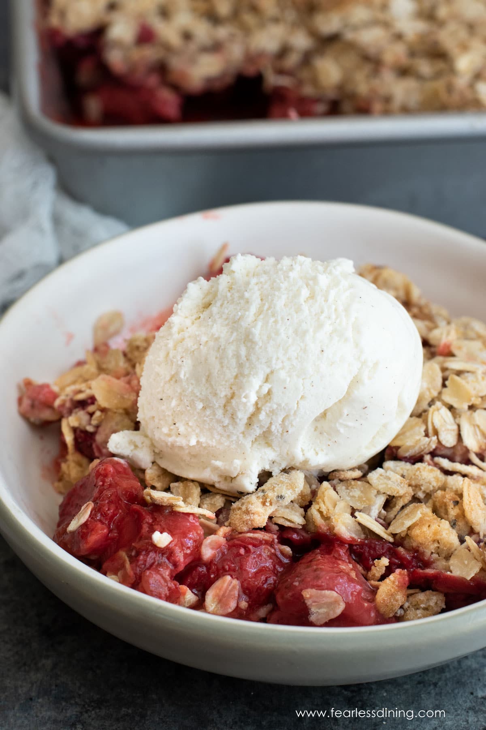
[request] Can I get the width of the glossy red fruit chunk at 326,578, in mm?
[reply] about 20 millimeters
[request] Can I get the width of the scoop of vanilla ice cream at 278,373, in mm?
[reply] about 63 millimeters
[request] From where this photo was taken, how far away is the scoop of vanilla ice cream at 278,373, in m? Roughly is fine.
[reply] about 0.26 meters
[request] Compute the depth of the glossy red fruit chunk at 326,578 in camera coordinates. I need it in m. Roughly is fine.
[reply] about 0.24 meters
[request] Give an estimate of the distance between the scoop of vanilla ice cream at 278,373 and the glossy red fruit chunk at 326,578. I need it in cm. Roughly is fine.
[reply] about 4 centimeters
